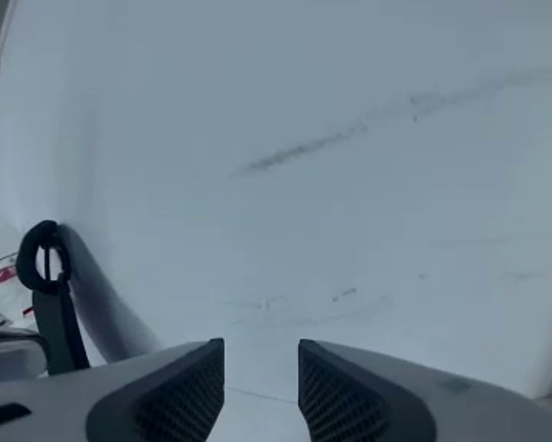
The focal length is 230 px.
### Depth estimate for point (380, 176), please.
Roughly 7 in.

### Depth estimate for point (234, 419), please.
Roughly 14 in.

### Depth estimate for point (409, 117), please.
Roughly 6 in.

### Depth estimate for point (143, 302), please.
Roughly 14 in.

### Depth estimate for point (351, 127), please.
Roughly 7 in.

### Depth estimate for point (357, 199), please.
Roughly 7 in.

